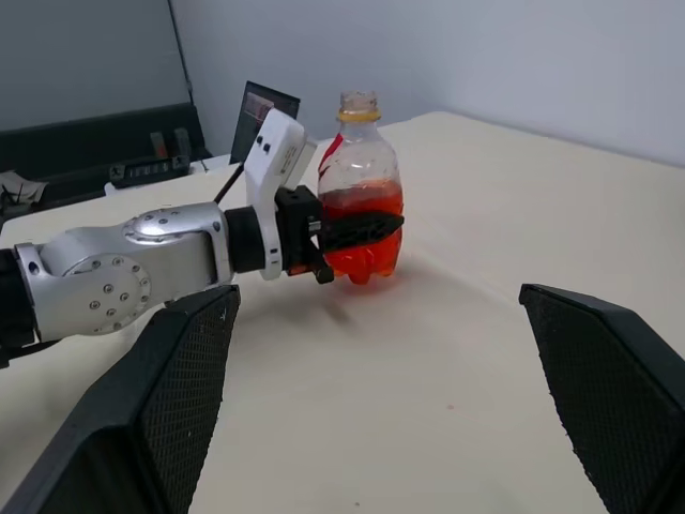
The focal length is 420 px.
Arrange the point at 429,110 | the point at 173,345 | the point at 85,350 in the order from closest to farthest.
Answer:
the point at 173,345, the point at 85,350, the point at 429,110

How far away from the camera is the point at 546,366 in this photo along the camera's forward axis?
0.092m

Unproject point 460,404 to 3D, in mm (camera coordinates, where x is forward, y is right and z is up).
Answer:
(249, 74, -87)

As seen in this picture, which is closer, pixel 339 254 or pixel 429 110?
pixel 339 254

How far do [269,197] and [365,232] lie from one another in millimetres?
82

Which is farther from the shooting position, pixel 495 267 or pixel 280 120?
pixel 495 267

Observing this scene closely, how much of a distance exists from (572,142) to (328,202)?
50.4 cm

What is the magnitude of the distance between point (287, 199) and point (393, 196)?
3.32 inches

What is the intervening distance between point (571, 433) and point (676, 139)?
63.0cm

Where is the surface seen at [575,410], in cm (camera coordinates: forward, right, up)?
(8.0, 4.6, -2.9)

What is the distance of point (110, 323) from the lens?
0.824ft

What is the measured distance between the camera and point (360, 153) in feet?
1.026

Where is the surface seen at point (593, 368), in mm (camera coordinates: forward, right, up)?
(75, 46, -20)

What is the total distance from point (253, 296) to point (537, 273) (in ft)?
0.796

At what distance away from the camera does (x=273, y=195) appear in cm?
27.3

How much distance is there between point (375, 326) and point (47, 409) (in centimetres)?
22.4

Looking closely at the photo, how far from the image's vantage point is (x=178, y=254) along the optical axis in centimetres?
26.5

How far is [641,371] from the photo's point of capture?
0.064 metres

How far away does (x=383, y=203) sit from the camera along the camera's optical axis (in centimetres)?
32.1

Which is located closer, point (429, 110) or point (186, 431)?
point (186, 431)

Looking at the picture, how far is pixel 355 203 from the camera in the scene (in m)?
0.316

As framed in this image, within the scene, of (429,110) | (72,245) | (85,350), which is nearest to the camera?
(72,245)

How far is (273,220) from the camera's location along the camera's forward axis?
0.287 metres
